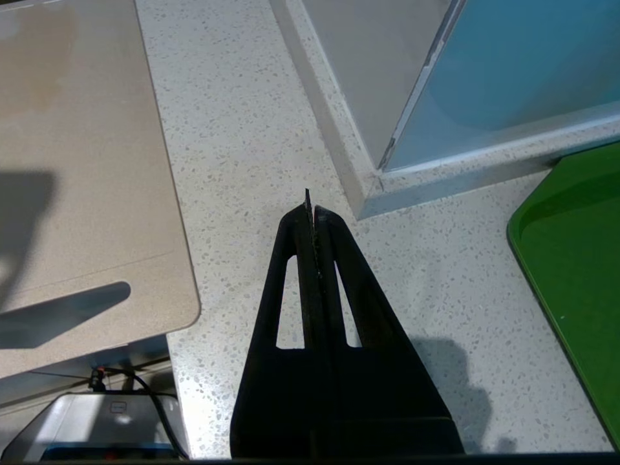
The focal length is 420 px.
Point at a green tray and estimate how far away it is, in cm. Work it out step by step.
Pixel: (597, 224)
Edges: (596, 148), (596, 409)
Apparent size = 409 − 148 = 261 px
Physical size ≈ 20.5 cm
Depth = focal length × physical size ÷ apparent size = 420 × 20.5 ÷ 261 = 33.0 cm
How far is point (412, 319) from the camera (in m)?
0.304
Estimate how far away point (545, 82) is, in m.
0.264
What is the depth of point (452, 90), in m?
0.246
